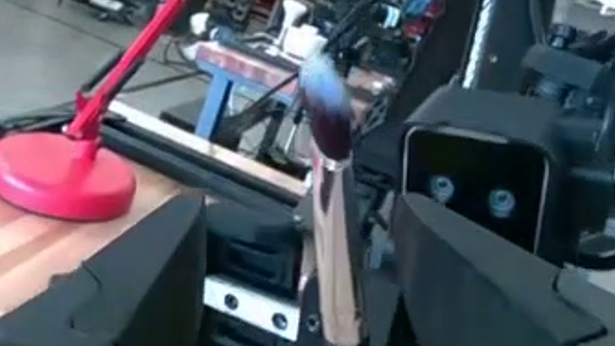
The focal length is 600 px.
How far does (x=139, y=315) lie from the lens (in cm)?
6.3

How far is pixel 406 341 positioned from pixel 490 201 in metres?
0.05

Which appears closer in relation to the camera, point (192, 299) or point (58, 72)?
point (192, 299)

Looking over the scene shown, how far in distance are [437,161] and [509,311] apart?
12.3cm

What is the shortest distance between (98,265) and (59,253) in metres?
0.46

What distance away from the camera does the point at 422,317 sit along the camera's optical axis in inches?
3.84

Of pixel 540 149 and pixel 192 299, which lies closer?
pixel 192 299

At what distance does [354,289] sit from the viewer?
0.11 m

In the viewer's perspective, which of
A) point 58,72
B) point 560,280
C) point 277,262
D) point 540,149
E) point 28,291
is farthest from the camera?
point 58,72

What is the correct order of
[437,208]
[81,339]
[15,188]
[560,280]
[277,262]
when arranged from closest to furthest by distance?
[81,339], [560,280], [437,208], [277,262], [15,188]

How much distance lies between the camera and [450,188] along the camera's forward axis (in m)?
0.19

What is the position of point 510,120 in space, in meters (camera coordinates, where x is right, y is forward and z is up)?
(0.064, 0.193, 0.017)

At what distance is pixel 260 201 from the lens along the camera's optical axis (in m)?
0.73

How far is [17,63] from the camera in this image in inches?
136.01

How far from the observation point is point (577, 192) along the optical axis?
0.19m

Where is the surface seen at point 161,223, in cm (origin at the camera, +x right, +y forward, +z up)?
(-2.2, 8.7, -0.7)

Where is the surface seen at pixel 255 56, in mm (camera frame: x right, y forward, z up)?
(-185, 2044, 408)

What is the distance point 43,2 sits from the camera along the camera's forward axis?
4.93 m

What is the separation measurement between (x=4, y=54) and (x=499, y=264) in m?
4.00

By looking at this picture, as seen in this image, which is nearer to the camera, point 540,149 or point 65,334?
point 65,334

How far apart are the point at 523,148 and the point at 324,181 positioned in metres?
0.10

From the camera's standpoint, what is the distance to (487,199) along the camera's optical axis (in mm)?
191

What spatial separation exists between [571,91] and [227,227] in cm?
13.8
